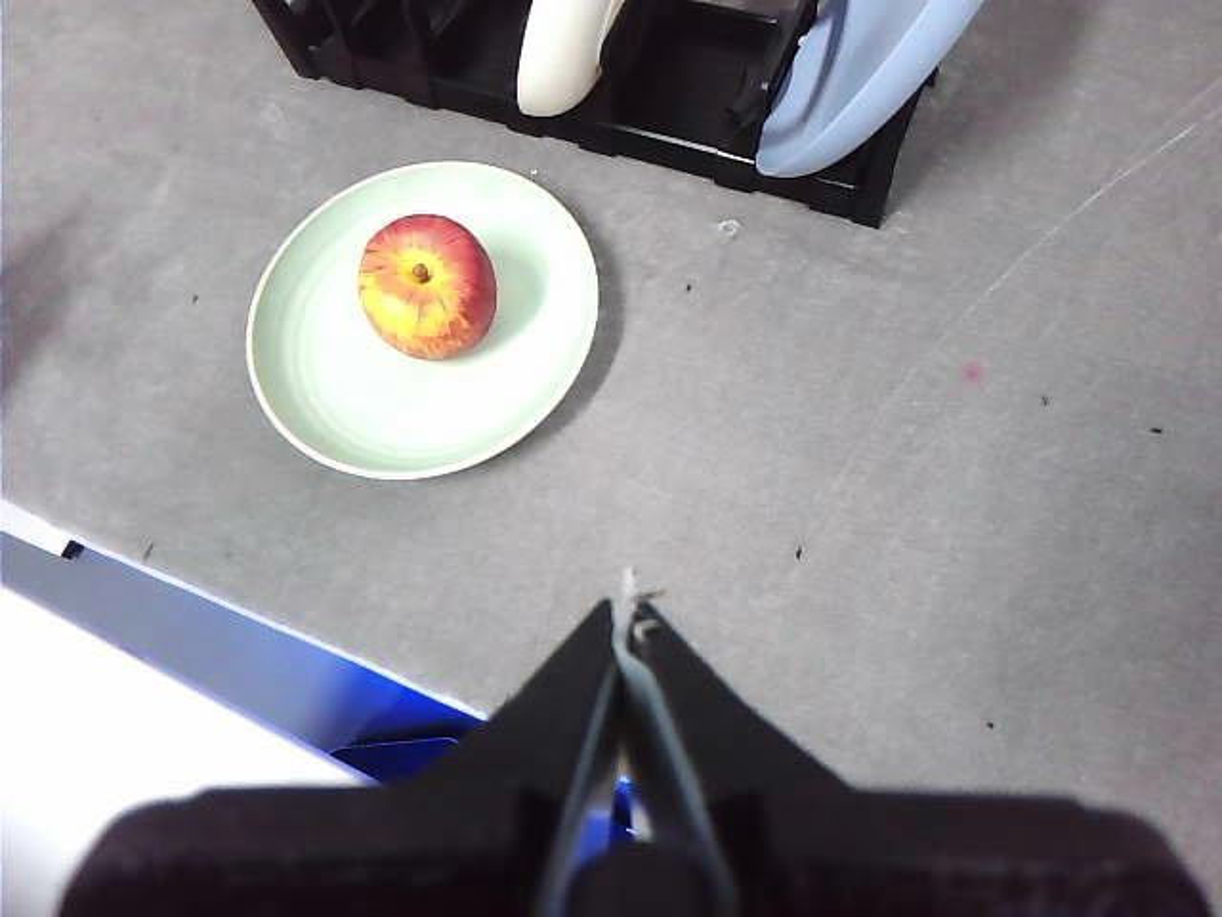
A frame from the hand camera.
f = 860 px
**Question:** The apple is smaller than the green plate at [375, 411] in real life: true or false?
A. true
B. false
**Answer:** A. true

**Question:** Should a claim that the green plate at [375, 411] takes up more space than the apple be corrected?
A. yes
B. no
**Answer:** B. no

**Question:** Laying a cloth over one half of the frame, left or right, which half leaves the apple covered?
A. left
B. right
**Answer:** A. left

